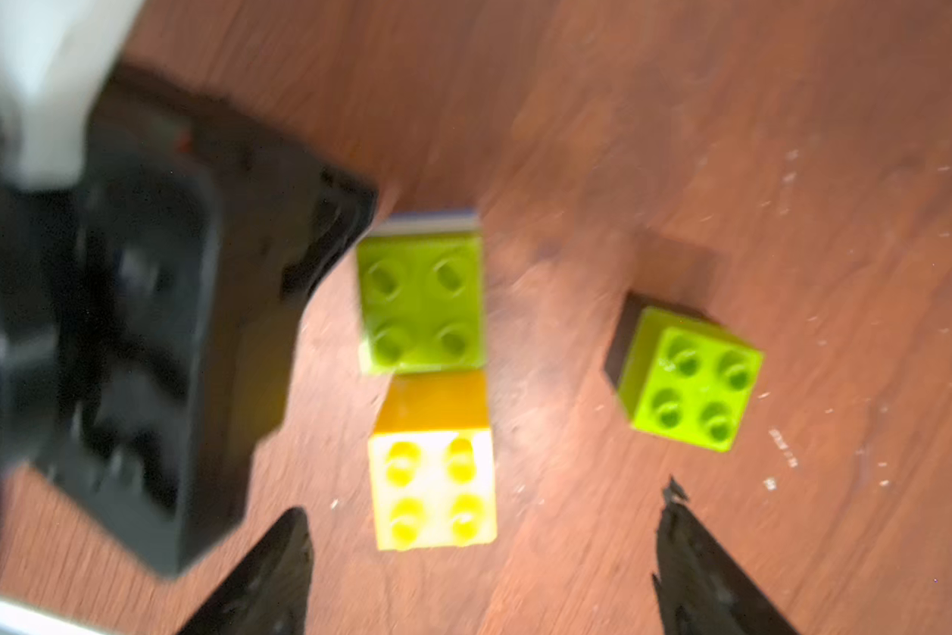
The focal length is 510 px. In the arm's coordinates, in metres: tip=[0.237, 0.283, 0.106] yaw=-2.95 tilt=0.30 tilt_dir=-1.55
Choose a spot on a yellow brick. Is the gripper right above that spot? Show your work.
Yellow brick: at (430, 446)
Spot straight below the gripper: (495, 440)
Error right in the picture ≈ -0.016 m
Error up in the picture ≈ -0.001 m
Picture right, in the arm's axes = (cos(yaw), sin(yaw)) = (cos(-2.95), sin(-2.95)) = (-0.982, -0.190)
Picture up, in the arm's axes = (-sin(yaw), cos(yaw)) = (0.190, -0.982)
Move = error right · picture right + error up · picture up = -0.016 · (-0.982, -0.190) + (-0.001) · (0.190, -0.982) = (0.016, 0.004) m
Goal = tip + move = (0.237, 0.283) + (0.016, 0.004) = (0.253, 0.287) m
Length of the move = √(0.016² + 0.004²) = 0.016 m
Lined up (within 0.02 m)? 0.016 < 0.02, so yes
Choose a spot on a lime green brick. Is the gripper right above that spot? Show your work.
Lime green brick: at (419, 276)
Spot straight below the gripper: (495, 440)
Error right in the picture ≈ -0.019 m
Error up in the picture ≈ 0.038 m
Picture right, in the arm's axes = (cos(yaw), sin(yaw)) = (cos(-2.95), sin(-2.95)) = (-0.982, -0.190)
Picture up, in the arm's axes = (-sin(yaw), cos(yaw)) = (0.190, -0.982)
Move = error right · picture right + error up · picture up = -0.019 · (-0.982, -0.190) + 0.038 · (0.190, -0.982) = (0.026, -0.034) m
Goal = tip + move = (0.237, 0.283) + (0.026, -0.034) = (0.263, 0.249) m
Length of the move = √(0.026² + (-0.034)²) = 0.043 m
Lined up (within 0.02 m)? 0.043 ≥ 0.02, so no
